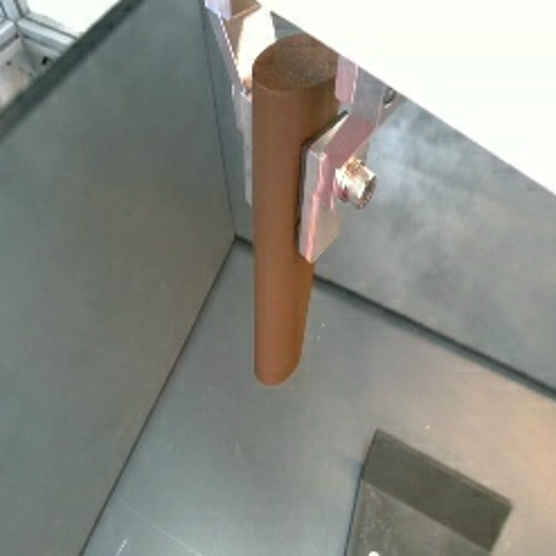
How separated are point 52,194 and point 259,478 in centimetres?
26.4

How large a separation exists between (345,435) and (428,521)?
90mm

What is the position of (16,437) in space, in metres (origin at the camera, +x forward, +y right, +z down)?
(0.261, -0.201, 0.092)

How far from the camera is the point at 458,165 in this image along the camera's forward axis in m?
0.37

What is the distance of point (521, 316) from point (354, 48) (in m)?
0.38

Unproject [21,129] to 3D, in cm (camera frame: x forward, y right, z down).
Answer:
(27.3, -20.4, -8.9)

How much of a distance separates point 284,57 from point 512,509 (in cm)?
33.3

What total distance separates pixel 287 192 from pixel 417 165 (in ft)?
0.95

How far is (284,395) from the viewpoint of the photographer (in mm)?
367

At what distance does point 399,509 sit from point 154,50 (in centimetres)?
41.6

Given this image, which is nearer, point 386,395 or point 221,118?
point 386,395

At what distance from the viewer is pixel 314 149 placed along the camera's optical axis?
0.382 feet

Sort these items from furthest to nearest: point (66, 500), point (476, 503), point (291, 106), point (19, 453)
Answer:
point (476, 503), point (66, 500), point (19, 453), point (291, 106)

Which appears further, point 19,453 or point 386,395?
point 386,395

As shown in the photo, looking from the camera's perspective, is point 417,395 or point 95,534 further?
point 417,395

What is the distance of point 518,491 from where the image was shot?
1.115 feet

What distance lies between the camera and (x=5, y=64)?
0.67 m

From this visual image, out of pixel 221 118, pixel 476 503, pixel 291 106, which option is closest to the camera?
pixel 291 106

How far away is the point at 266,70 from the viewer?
4.61 inches

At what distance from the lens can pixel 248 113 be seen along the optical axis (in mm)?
129

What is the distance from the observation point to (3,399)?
10.12 inches

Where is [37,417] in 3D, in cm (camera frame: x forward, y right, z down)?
(27.2, -19.2, 8.4)

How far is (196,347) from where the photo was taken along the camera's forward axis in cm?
38.3
